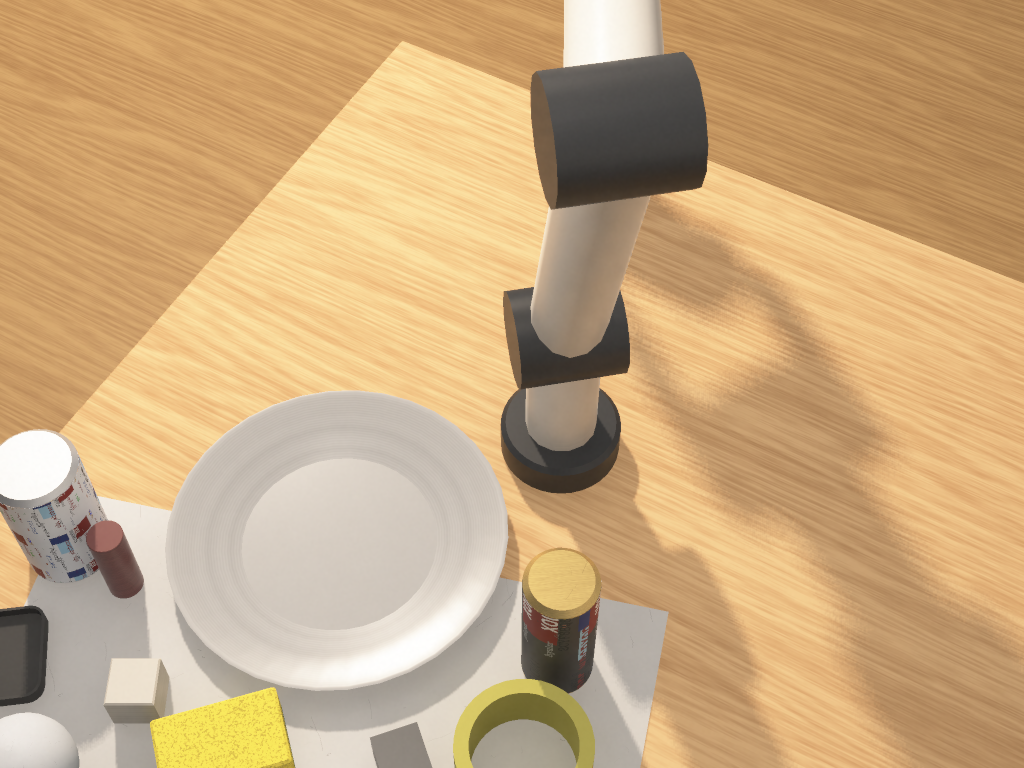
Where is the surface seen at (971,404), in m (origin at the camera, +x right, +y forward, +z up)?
(0.383, 1.223, -0.017)

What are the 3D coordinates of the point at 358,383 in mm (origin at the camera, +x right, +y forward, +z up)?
(-129, 1235, 0)

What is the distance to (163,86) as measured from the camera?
7.786 ft

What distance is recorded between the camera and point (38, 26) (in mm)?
2455

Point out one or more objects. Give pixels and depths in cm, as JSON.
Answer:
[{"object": "block", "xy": [136, 690], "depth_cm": 103.8}, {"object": "cylinder", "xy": [115, 559], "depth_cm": 107.1}]

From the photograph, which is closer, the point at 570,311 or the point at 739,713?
the point at 570,311

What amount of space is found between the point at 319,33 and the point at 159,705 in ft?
5.304

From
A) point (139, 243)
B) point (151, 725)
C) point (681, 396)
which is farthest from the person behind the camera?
point (139, 243)

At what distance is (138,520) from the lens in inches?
45.60

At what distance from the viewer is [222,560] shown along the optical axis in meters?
1.128

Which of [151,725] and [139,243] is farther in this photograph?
[139,243]

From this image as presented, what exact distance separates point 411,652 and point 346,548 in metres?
0.109

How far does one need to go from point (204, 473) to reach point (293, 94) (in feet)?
4.330

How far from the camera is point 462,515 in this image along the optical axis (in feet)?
3.768

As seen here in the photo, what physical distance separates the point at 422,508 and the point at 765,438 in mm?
287

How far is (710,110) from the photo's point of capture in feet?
7.683

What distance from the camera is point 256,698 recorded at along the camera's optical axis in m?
1.036

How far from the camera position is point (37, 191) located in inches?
88.27
